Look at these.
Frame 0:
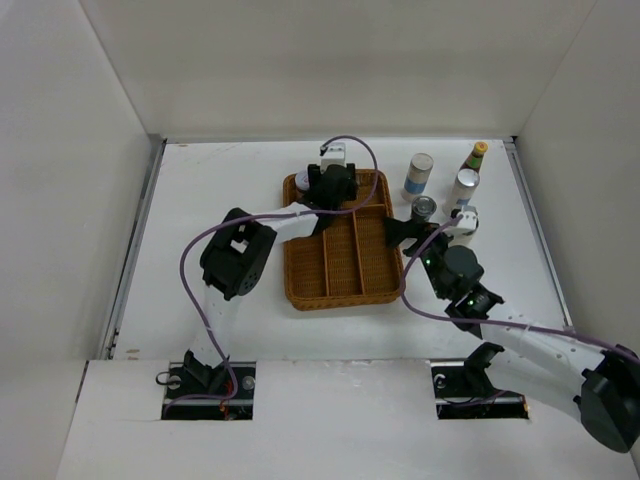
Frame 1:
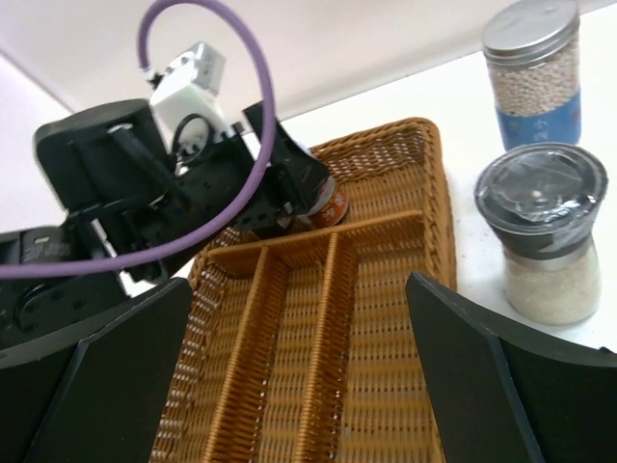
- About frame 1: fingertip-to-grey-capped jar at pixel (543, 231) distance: 13.4cm.
